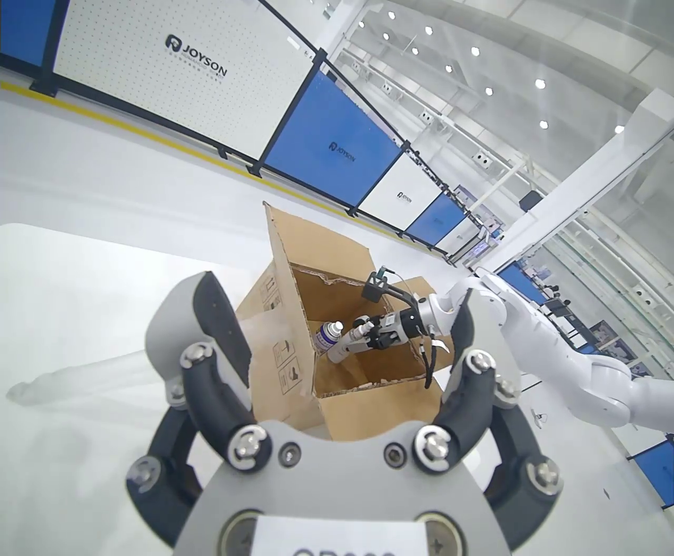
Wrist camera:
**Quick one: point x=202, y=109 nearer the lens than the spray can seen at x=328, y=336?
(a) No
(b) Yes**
a

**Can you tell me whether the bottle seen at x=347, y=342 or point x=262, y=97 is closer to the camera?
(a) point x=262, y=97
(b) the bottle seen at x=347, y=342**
b

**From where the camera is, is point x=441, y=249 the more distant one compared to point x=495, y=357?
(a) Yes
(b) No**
a

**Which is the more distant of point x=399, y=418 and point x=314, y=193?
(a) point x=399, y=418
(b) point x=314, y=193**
b

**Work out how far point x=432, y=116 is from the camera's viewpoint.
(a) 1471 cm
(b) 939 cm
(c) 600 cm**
c

